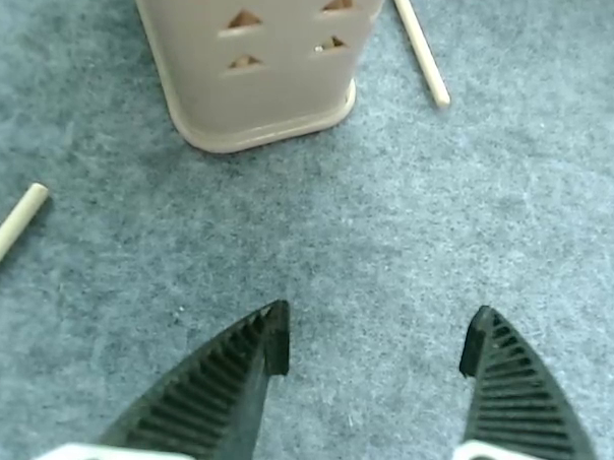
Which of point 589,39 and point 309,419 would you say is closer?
point 309,419

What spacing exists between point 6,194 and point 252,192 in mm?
82

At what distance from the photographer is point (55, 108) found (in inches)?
6.72

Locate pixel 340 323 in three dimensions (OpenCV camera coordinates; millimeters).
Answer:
(12, 33, 160)

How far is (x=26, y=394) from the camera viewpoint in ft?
0.464

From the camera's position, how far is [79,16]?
0.601 feet

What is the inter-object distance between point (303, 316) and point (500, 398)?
7.9 cm

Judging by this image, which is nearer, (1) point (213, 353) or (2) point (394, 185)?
(1) point (213, 353)

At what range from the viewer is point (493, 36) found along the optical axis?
0.209 meters

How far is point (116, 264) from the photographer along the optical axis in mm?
157

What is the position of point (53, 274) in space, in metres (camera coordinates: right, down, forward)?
(-0.083, 0.015, 0.153)

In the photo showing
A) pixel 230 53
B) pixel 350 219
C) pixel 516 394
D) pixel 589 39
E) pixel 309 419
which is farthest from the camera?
pixel 589 39

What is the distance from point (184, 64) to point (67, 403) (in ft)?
0.351

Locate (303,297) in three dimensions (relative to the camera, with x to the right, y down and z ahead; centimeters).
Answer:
(-0.1, 2.4, 16.2)

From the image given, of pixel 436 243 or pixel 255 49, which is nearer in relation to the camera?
pixel 255 49

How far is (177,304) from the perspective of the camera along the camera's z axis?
0.155 m

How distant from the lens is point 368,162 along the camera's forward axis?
0.181 meters

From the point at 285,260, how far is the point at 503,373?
3.36 inches

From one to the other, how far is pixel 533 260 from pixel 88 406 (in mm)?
164

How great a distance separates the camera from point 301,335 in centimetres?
15.8

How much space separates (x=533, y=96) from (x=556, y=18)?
4.9 cm

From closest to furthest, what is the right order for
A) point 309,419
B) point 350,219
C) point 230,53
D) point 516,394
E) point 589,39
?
point 516,394 < point 230,53 < point 309,419 < point 350,219 < point 589,39

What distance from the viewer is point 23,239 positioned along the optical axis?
0.510 feet
